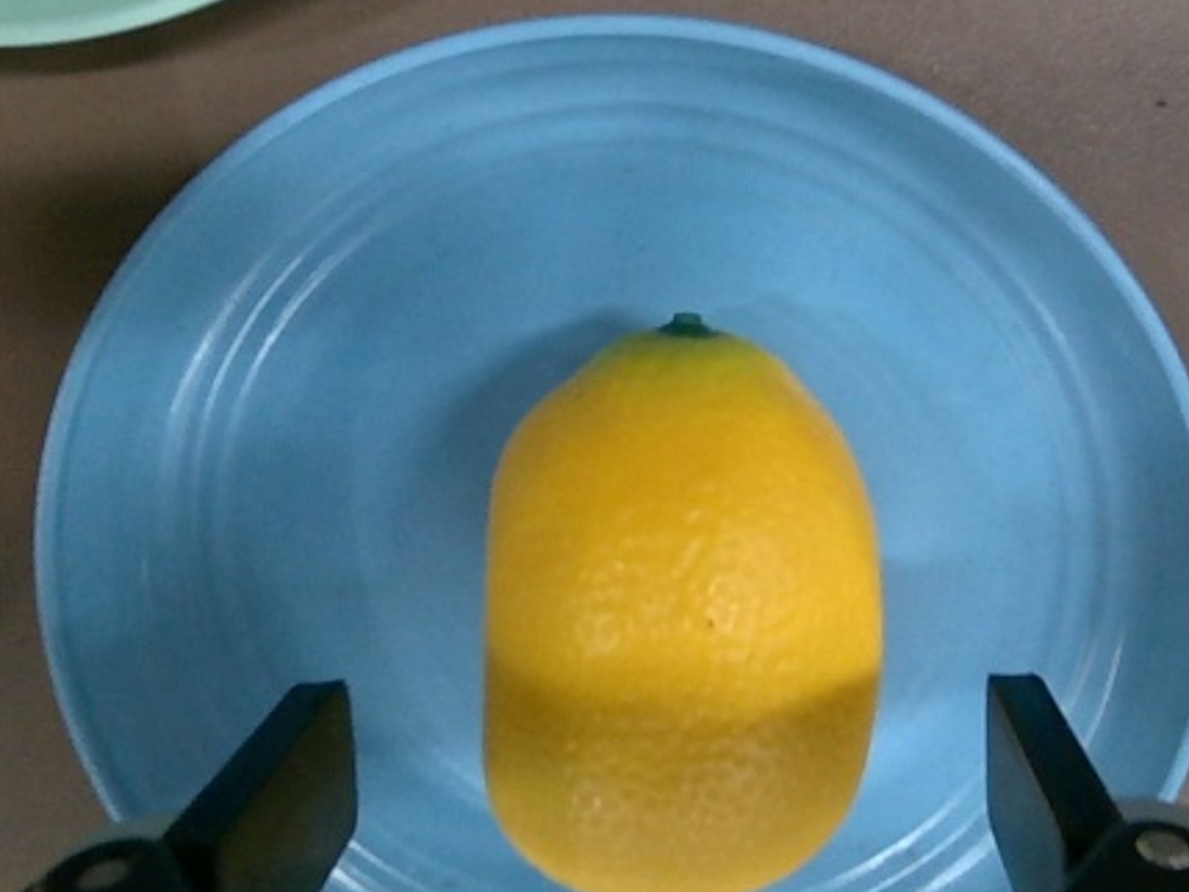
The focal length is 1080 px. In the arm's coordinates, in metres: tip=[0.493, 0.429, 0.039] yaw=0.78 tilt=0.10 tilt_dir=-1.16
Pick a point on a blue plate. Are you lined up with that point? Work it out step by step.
Blue plate: pixel (236, 441)
Where the gripper would land: (670, 696)
Offset right in the picture ≈ -0.076 m
Offset up in the picture ≈ 0.033 m
Picture right, in the arm's axes = (cos(yaw), sin(yaw)) = (cos(0.78), sin(0.78)) = (0.711, 0.703)
Picture up, in the arm's axes = (-sin(yaw), cos(yaw)) = (-0.703, 0.711)
Move = offset right × picture right + offset up × picture up = -0.076 × (0.711, 0.703) + 0.033 × (-0.703, 0.711) = (-0.077, -0.030) m
Target = tip + move = (0.493, 0.429) + (-0.077, -0.030) = (0.416, 0.399) m
Distance to move = √((-0.077)² + (-0.030)²) = 0.083 m
Lined up (within 0.02 m)? 0.083 ≥ 0.02, so no
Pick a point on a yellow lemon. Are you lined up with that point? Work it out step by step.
Yellow lemon: pixel (680, 594)
Where the gripper would land: (670, 696)
Offset right in the picture ≈ 0.004 m
Offset up in the picture ≈ 0.028 m
Picture right, in the arm's axes = (cos(yaw), sin(yaw)) = (cos(0.78), sin(0.78)) = (0.711, 0.703)
Picture up, in the arm's axes = (-sin(yaw), cos(yaw)) = (-0.703, 0.711)
Move = offset right × picture right + offset up × picture up = 0.004 × (0.711, 0.703) + 0.028 × (-0.703, 0.711) = (-0.017, 0.023) m
Target = tip + move = (0.493, 0.429) + (-0.017, 0.023) = (0.476, 0.452) m
Distance to move = √((-0.017)² + 0.023²) = 0.029 m
Lined up (within 0.02 m)? 0.029 ≥ 0.02, so no
